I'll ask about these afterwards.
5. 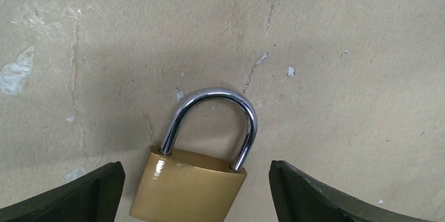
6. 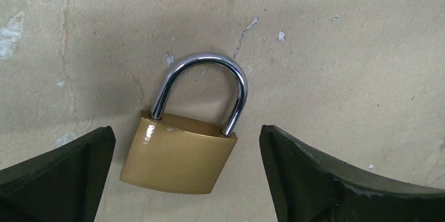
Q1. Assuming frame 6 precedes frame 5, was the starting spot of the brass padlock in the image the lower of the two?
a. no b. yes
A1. a

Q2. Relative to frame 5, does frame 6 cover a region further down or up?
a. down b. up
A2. a

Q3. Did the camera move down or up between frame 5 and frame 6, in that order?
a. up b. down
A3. b

